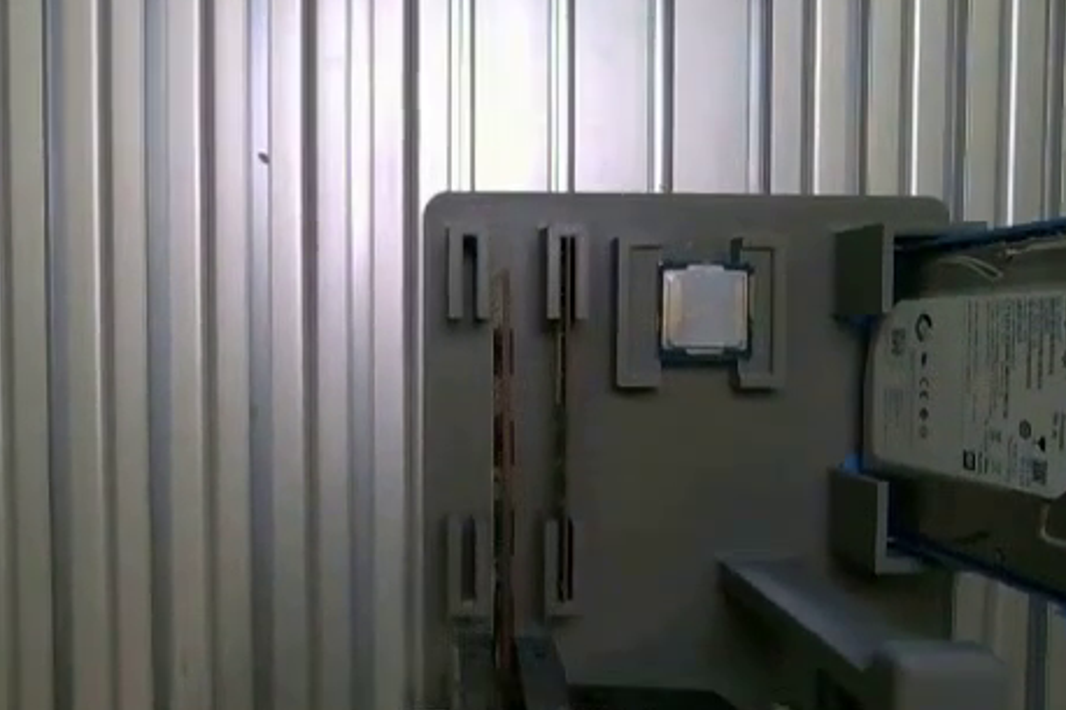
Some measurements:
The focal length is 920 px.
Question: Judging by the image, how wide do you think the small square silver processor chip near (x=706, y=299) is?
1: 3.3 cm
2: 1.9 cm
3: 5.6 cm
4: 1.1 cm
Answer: 1

